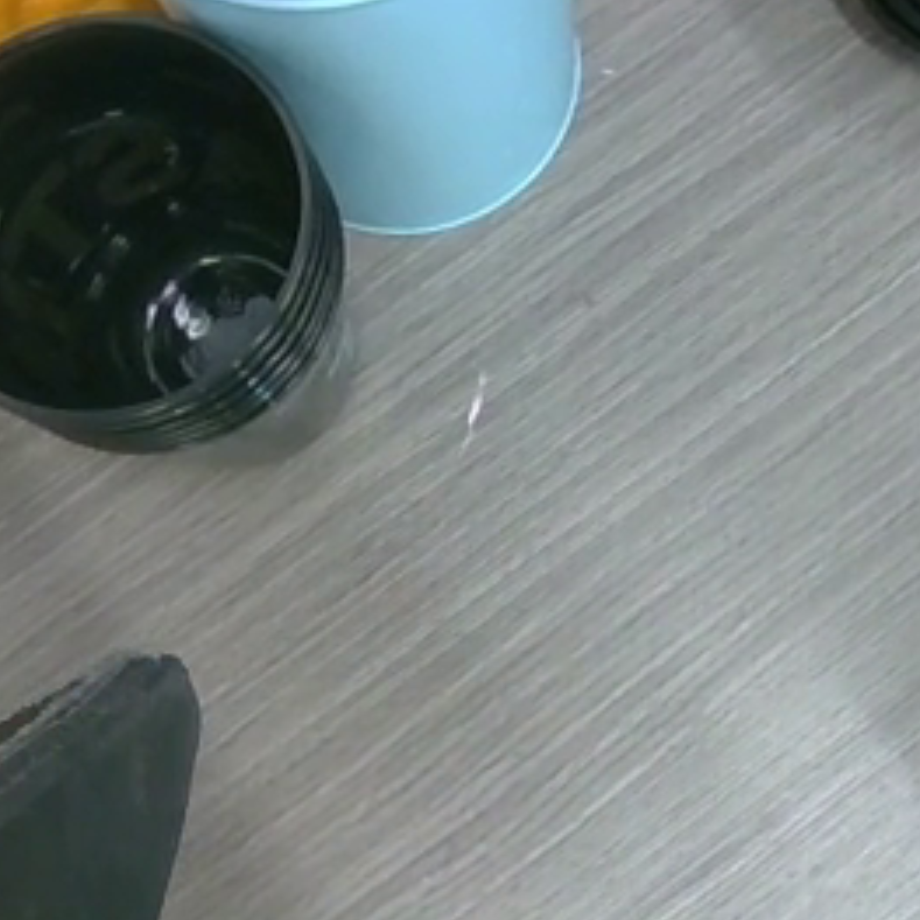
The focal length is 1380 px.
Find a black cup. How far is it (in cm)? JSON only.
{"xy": [117, 243], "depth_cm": 35.5}
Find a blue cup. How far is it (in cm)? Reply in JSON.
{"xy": [414, 40], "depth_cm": 29.9}
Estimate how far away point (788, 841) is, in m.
0.386
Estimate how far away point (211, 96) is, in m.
0.309
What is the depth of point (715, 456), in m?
0.401
